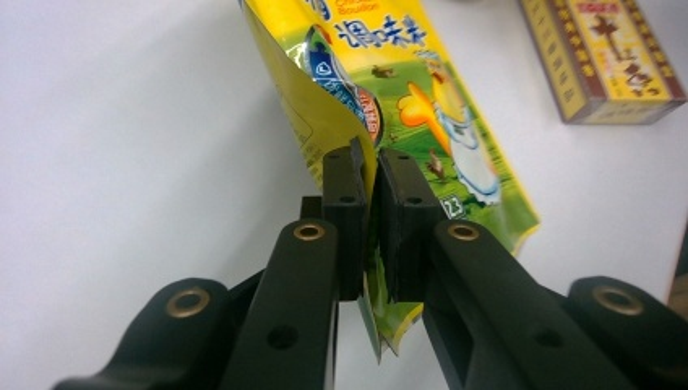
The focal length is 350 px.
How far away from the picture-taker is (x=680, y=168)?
20.3 centimetres

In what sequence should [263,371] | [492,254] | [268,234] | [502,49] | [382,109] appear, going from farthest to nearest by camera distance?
[502,49] > [268,234] > [382,109] > [492,254] > [263,371]

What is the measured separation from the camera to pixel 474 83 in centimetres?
21.5

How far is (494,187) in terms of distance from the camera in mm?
140

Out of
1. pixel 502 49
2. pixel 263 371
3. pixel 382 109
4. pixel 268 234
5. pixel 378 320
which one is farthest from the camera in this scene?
pixel 502 49

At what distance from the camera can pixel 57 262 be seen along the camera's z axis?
0.495ft

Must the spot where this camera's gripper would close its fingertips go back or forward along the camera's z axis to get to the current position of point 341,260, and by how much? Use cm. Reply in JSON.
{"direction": "back", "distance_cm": 2.2}

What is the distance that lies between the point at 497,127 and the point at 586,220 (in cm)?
6.8

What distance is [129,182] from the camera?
0.169 meters

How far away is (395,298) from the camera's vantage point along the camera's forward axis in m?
0.089

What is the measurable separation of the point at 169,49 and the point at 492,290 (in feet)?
0.713

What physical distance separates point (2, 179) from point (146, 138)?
0.212 ft

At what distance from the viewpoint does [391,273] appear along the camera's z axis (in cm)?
8.8

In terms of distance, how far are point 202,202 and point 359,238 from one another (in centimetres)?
11.0

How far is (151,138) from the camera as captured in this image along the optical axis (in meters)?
0.179

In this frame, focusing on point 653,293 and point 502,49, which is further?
point 502,49

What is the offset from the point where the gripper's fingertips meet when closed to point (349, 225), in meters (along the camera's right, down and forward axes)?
(-0.003, 0.012, -0.025)

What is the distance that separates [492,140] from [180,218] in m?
0.154

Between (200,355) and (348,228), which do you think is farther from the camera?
(348,228)

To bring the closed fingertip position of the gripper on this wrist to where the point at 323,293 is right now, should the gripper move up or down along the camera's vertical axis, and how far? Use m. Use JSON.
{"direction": "down", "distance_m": 0.021}

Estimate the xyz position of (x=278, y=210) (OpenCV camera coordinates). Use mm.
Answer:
(-32, 7, 170)

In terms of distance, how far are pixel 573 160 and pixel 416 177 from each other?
15.3 centimetres

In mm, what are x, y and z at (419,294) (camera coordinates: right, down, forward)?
(19, 25, 88)

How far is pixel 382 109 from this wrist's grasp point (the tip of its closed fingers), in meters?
0.036

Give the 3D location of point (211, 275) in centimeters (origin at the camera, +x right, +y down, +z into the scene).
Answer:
(-5.8, 3.5, 15.5)

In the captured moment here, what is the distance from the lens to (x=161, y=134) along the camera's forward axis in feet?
0.594

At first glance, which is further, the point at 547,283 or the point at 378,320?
the point at 547,283
